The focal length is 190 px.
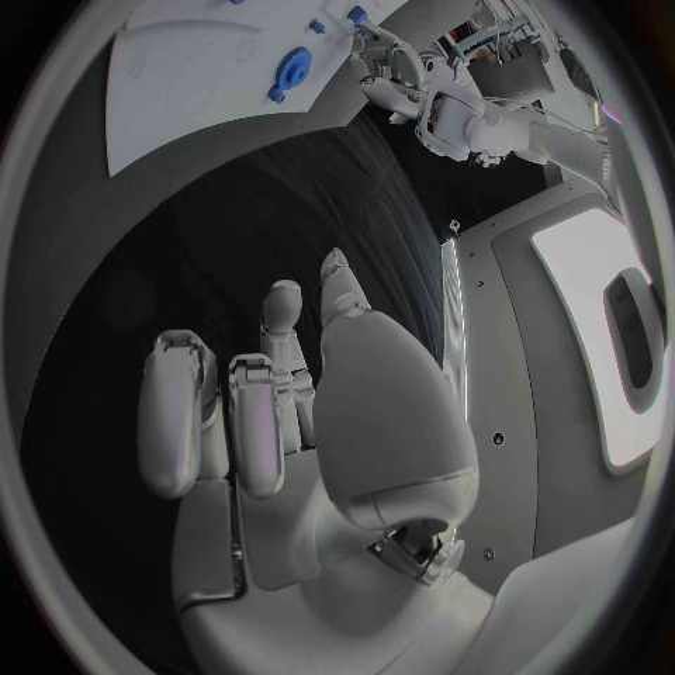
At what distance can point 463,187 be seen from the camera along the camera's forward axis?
6.472 feet

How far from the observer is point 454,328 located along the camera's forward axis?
1633 mm

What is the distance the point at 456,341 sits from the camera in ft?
5.010

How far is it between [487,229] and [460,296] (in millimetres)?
1109

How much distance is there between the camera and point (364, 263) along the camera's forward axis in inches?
35.90

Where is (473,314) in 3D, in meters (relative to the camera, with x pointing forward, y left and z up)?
(1.588, -1.413, 0.177)

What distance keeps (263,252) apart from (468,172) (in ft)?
9.395

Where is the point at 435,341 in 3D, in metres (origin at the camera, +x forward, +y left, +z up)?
(1.430, -0.851, -0.030)

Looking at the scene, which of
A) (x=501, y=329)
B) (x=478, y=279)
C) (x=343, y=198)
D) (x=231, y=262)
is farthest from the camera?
(x=478, y=279)

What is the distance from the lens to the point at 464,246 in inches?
88.24

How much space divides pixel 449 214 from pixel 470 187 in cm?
47.3

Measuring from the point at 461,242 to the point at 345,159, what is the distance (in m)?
2.287

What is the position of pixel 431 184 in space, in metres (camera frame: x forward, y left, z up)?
(2.143, -1.398, 1.712)

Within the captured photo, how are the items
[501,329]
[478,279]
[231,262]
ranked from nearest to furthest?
[231,262]
[501,329]
[478,279]

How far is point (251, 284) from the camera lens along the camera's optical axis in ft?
1.634

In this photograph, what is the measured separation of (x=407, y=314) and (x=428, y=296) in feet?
1.859

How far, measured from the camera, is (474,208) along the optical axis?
6.859 ft

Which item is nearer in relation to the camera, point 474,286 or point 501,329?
point 501,329

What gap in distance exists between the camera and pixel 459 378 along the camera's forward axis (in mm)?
1278

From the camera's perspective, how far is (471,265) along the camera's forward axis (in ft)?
6.388

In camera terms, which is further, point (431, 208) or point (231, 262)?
point (431, 208)

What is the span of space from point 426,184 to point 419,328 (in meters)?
2.045

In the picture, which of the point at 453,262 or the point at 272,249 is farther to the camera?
the point at 453,262
